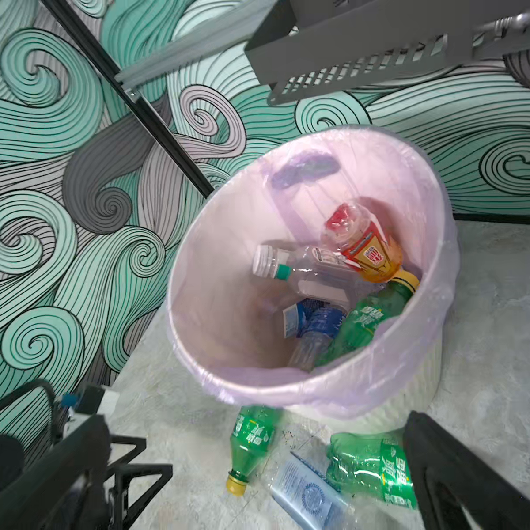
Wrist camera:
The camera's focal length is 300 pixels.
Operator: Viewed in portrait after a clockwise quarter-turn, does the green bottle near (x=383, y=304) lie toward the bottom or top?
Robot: bottom
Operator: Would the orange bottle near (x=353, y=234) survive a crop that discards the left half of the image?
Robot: yes
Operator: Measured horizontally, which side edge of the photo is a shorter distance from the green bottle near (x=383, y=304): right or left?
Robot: right
